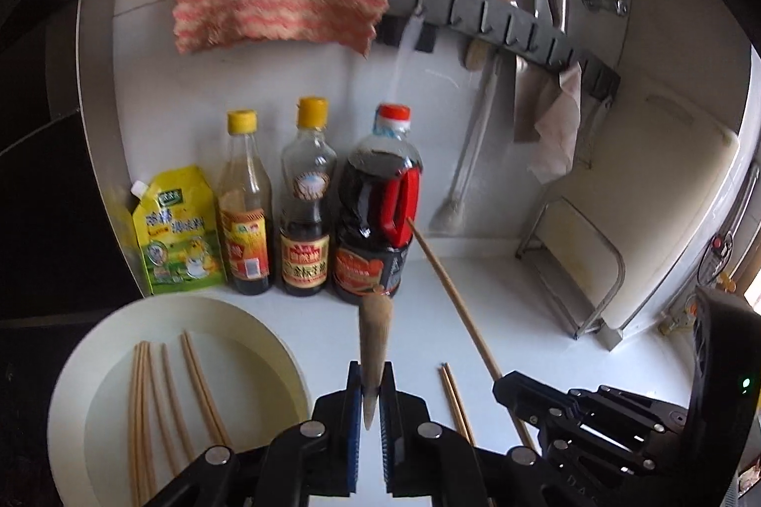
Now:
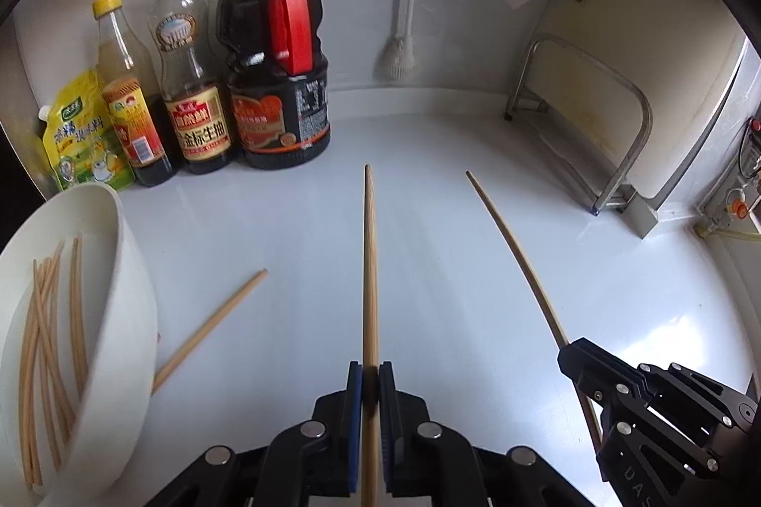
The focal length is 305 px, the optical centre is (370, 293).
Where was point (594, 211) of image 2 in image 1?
[575, 336]
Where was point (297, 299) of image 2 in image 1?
hidden
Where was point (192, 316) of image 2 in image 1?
hidden
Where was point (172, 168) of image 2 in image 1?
[268, 284]
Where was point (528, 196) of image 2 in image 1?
[530, 332]
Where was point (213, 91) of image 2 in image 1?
[326, 239]
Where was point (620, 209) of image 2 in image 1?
[595, 331]
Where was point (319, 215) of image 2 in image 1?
[401, 350]
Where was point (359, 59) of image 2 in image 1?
[422, 214]
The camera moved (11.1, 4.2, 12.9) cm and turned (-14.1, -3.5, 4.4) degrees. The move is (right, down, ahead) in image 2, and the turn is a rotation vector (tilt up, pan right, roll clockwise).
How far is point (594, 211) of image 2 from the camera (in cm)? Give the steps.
Same point in image 1: (575, 336)
Lens distortion: too large to triangulate
Depth by eye ≈ 28.8 cm
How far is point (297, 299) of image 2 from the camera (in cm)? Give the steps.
Same point in image 1: hidden, so can't triangulate
Depth by eye ≈ 21.7 cm
